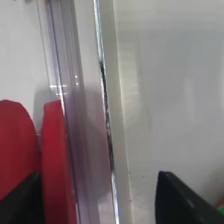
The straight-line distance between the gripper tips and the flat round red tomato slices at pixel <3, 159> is 44 mm.
